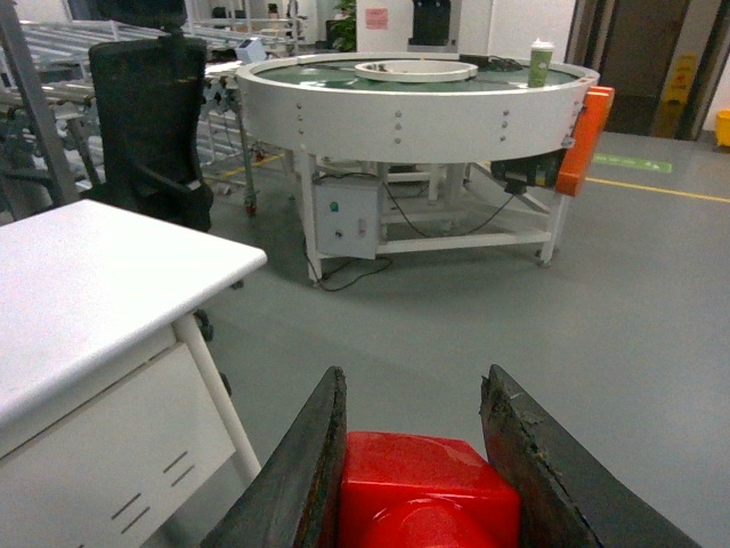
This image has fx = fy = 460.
- Can you tell me whether the red block at [427, 502] or the spot at [147, 266] is closer to the camera? Format: JSON
- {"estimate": "red block at [427, 502]"}
- Where along the depth axis is the spot at [561, 206], counting from the camera in cm? Format: JSON
- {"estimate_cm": 208.4}
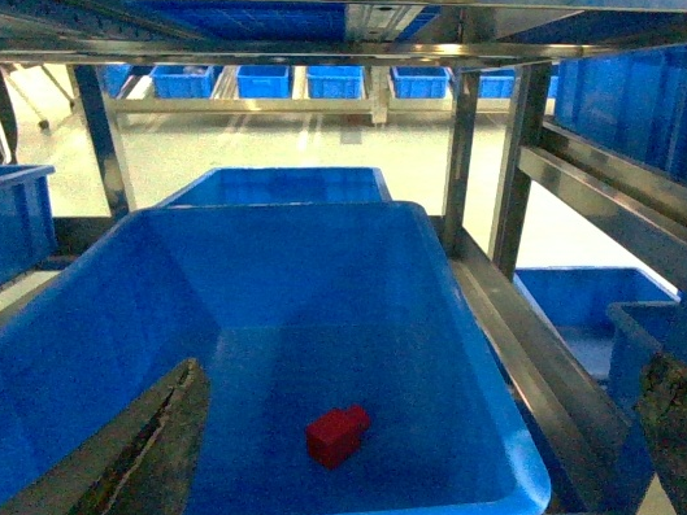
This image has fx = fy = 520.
- Can you tell me whether the blue box at [85, 352] or the spot at [278, 178] is closer to the camera? Format: JSON
- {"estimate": "blue box at [85, 352]"}
- Where along the depth axis is the spot at [126, 208], counting from the camera in cm? Format: JSON
- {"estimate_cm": 105.9}
